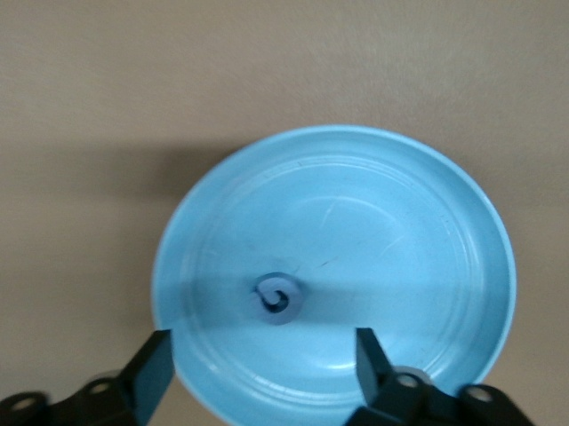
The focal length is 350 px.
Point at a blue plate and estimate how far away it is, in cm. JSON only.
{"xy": [427, 265], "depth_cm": 20.3}
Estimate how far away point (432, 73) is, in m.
0.180
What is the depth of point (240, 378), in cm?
21.9
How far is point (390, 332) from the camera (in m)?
0.214
